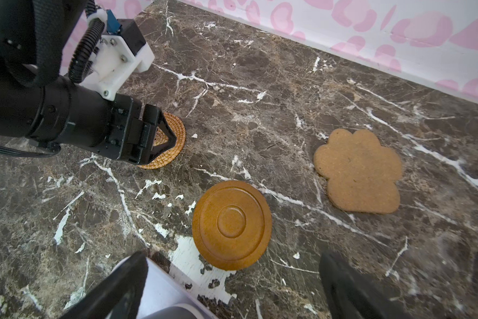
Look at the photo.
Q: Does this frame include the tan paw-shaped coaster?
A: Yes
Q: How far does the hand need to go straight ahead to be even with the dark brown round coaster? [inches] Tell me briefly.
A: About 4.8 inches.
